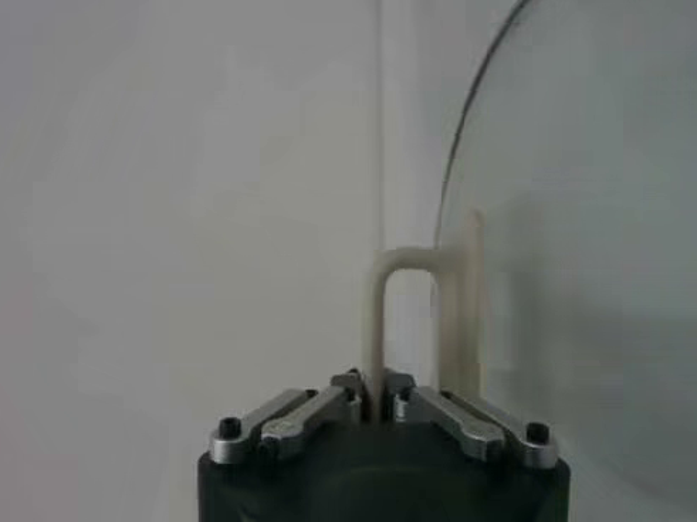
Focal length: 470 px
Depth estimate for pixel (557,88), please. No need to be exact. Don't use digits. nineteen centimetres
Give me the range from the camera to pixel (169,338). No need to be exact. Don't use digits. fifty-two centimetres
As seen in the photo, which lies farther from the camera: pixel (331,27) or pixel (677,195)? pixel (331,27)
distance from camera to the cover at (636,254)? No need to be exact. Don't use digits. fifteen centimetres
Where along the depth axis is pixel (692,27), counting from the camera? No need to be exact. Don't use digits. thirteen centimetres
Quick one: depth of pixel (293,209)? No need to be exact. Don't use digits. fifty-three centimetres
